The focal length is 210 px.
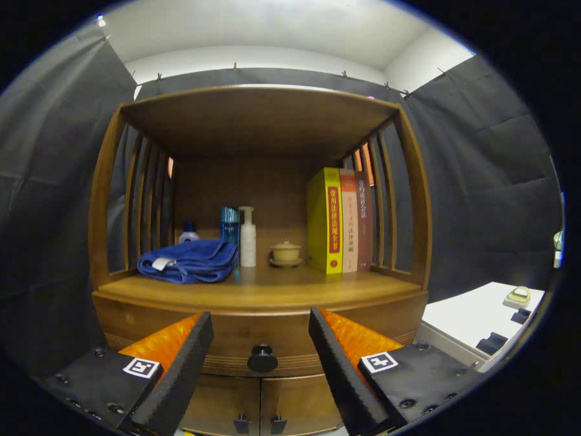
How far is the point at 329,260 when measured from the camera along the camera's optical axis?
46.9 cm

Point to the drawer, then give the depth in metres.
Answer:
(227,338), 0.227 metres

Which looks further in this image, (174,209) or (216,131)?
(174,209)

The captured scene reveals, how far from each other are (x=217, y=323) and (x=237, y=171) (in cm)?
52.4

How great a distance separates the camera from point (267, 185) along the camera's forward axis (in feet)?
2.106

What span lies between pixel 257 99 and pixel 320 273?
1.462 ft

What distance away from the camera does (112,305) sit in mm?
200

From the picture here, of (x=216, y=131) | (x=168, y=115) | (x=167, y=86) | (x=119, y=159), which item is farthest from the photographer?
(x=167, y=86)

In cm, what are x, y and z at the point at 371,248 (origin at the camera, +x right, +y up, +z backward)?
(20.2, -8.2, -49.0)

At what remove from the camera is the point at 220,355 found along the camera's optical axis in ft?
0.725

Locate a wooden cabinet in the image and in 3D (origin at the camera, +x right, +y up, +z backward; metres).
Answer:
(260, 298), at (-0.041, -0.134, -0.282)

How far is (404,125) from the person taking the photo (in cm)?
34.0

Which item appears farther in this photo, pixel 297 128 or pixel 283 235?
pixel 283 235

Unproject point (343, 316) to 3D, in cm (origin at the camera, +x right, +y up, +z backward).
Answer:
(7.9, -15.4, -25.7)

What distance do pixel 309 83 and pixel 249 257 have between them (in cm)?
133.8

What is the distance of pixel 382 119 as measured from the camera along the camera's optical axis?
0.393 m

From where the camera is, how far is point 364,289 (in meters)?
0.319

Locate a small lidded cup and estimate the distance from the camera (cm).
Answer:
[286, 253], 54.4 cm

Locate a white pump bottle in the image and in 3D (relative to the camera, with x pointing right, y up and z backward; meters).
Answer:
(248, 237), at (-0.116, -0.062, -0.567)

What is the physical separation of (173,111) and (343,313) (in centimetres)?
50.3

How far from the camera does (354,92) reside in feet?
3.895

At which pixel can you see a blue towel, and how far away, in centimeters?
[189, 259], 35.0 centimeters

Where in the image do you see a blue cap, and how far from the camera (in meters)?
(188, 234), 0.543 meters
